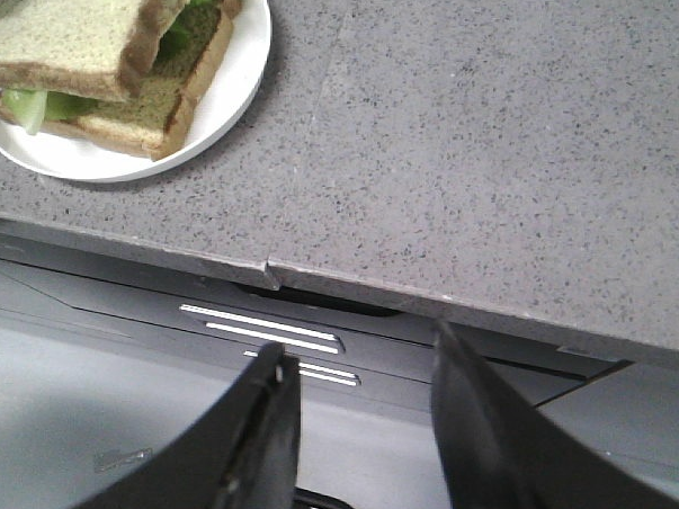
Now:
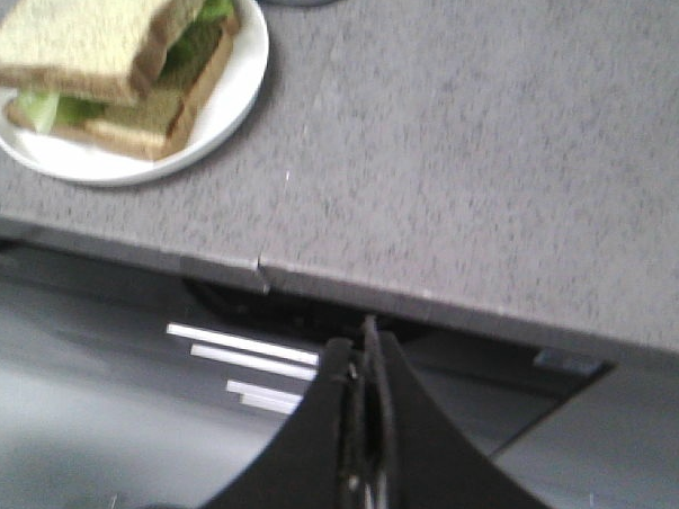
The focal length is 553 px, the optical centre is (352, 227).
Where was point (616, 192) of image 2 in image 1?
[653, 183]
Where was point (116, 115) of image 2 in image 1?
[110, 109]
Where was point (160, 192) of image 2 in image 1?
[161, 188]
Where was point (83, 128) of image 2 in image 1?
[76, 124]
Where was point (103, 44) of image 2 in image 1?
[90, 35]
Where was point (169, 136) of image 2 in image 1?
[167, 131]
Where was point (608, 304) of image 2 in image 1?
[643, 310]
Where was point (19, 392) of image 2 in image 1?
[43, 359]
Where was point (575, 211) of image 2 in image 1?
[608, 205]
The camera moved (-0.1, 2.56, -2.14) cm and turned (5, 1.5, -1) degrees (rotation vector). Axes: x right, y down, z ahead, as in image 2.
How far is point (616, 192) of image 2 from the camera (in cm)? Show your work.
Match in image 1: (653, 183)
Lens distortion: small
Corrected for the turn = (653, 183) rotated by (-5, -1.5, 1) degrees = (634, 237)
Parallax in y = 237 - 192 = 45 px
Pixels from centre = 237 - 227 = 10 px
Depth = (focal length * move down - pixels from centre * move ahead) / parallax = (553 * 2.56 - 10 * (-2.14)) / 45 = (1415.68 - (-21.4)) / 45 = 1437.08 / 45 = 31.9 cm
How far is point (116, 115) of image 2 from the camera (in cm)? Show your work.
Match in image 1: (110, 109)
Lens distortion: small
Corrected for the turn = (110, 109) rotated by (-5, -1.5, 1) degrees = (98, 153)
Parallax in y = 153 - 115 = 38 px
Pixels from centre = 153 - 227 = -74 px
Depth = (focal length * move down - pixels from centre * move ahead) / parallax = (553 * 2.56 - (-74) * (-2.14)) / 38 = (1415.68 - 158.36) / 38 = 1257.32 / 38 = 33.1 cm
